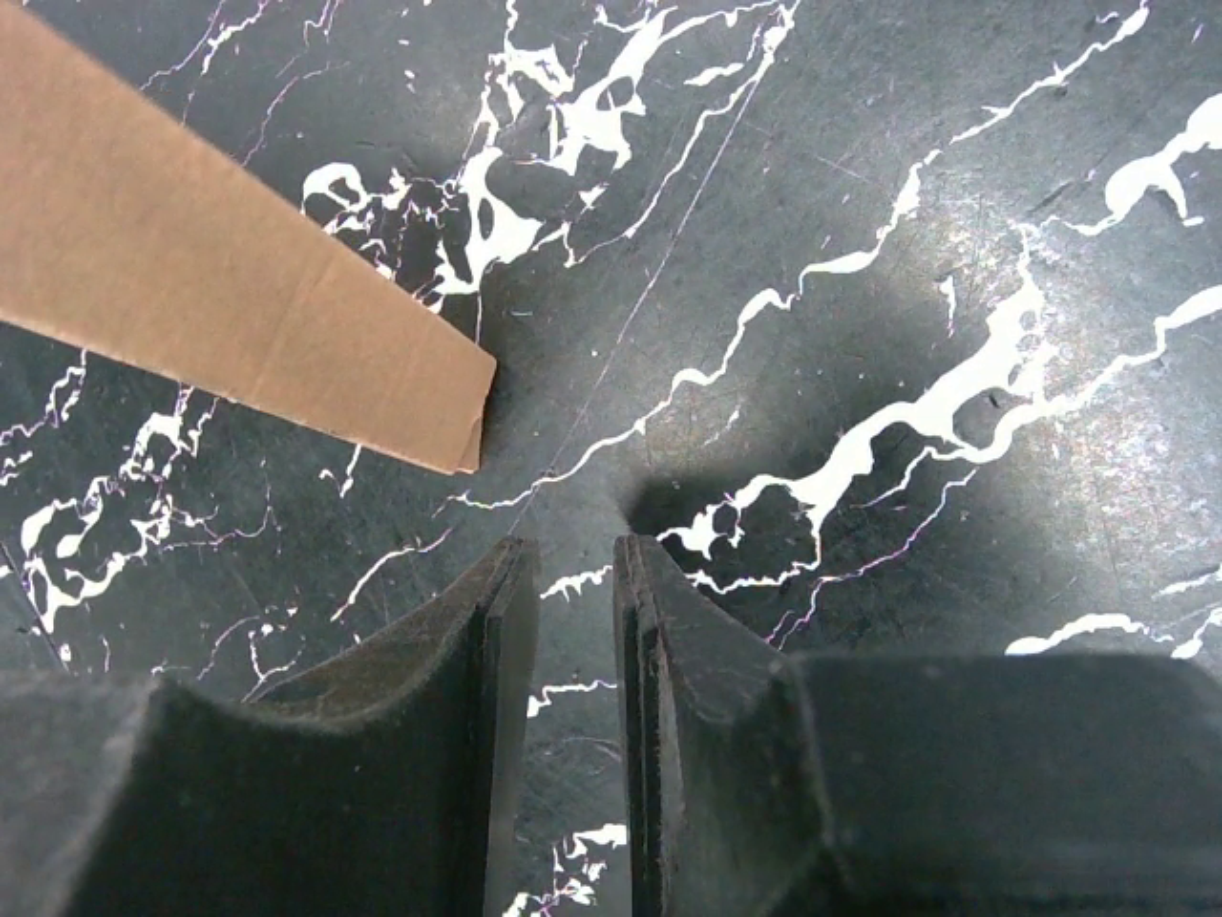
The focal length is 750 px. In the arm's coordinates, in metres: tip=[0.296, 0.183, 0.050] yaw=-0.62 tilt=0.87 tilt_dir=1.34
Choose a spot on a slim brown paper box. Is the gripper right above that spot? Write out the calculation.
Slim brown paper box: pixel (149, 256)
Where the gripper would land: (634, 522)
Gap right in the picture ≈ -0.026 m
Gap up in the picture ≈ 0.047 m
Picture right, in the arm's axes = (cos(yaw), sin(yaw)) = (cos(-0.62), sin(-0.62)) = (0.814, -0.581)
Picture up, in the arm's axes = (-sin(yaw), cos(yaw)) = (0.581, 0.814)
Move = gap right × picture right + gap up × picture up = -0.026 × (0.814, -0.581) + 0.047 × (0.581, 0.814) = (0.006, 0.053) m
Goal = tip + move = (0.296, 0.183) + (0.006, 0.053) = (0.302, 0.236) m
Length of the move = √(0.006² + 0.053²) = 0.053 m
Lined up (within 0.02 m)? 0.053 ≥ 0.02, so no
